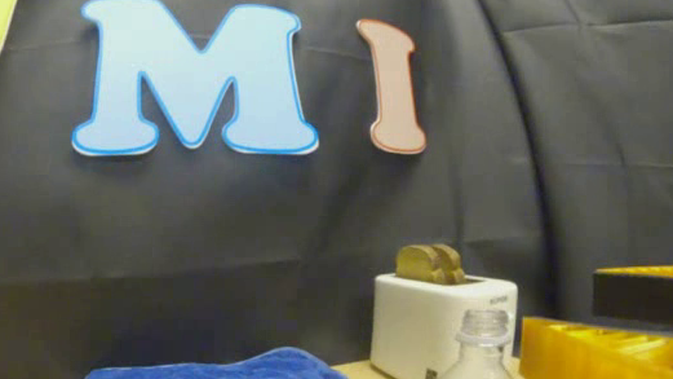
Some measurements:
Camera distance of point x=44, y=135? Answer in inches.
19
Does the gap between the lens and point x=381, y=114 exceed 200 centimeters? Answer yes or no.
No
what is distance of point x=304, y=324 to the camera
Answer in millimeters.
634
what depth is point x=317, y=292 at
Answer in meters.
0.65
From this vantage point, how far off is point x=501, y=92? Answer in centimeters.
88
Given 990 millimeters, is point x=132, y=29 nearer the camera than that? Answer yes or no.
Yes
